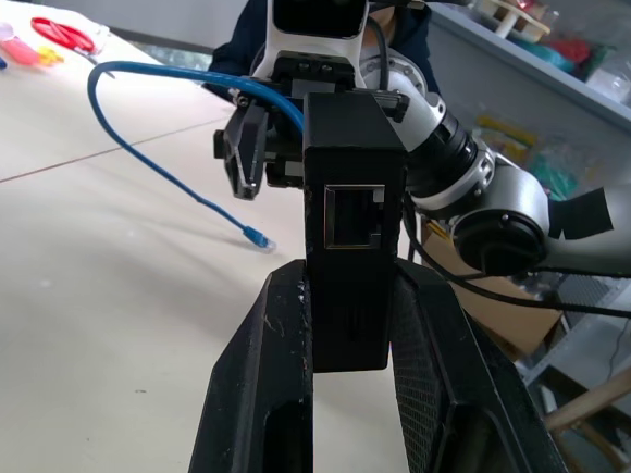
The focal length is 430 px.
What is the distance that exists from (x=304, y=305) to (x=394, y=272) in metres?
0.02

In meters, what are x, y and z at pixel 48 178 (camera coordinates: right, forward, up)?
(-0.216, 0.341, 0.047)

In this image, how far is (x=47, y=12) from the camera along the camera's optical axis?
650 millimetres

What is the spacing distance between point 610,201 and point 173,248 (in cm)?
33.2

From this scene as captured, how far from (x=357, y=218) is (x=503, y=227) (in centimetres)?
24.4

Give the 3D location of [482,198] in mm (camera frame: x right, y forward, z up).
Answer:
(120, 310, 27)

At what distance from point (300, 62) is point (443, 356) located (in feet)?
0.54

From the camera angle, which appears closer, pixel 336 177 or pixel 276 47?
pixel 336 177

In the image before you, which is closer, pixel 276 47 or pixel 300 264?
pixel 300 264

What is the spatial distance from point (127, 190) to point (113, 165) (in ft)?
0.13

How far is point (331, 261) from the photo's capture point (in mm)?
91

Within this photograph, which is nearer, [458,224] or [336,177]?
[336,177]

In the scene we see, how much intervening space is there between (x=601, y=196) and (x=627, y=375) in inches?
38.94

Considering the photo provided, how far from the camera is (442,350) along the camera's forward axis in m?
0.07

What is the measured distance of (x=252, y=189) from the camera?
164mm

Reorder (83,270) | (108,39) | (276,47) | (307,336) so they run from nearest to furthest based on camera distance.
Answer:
(307,336)
(276,47)
(83,270)
(108,39)

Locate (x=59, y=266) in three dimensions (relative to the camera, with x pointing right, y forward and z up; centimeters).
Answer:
(-16.9, 27.7, -2.0)

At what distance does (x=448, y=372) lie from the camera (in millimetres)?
62

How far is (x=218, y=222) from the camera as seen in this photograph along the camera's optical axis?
16.12 inches

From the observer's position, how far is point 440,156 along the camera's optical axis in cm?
29.4

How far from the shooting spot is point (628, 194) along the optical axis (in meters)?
0.31

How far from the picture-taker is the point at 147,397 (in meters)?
0.23

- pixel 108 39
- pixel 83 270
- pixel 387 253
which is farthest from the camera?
pixel 108 39
